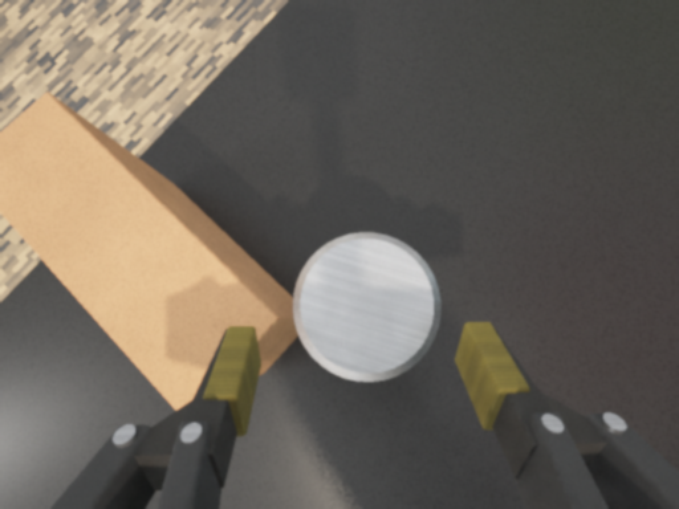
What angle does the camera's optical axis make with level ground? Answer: 79 deg
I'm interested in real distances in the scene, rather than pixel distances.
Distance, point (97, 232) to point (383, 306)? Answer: 13.8 cm
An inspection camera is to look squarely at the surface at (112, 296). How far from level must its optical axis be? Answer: 90 deg
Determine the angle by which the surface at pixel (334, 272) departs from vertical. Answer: 90 deg
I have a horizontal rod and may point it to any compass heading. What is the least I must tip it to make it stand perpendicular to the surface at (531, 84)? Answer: 90 deg
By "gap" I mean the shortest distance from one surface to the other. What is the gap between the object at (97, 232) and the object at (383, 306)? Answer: 0.5 cm
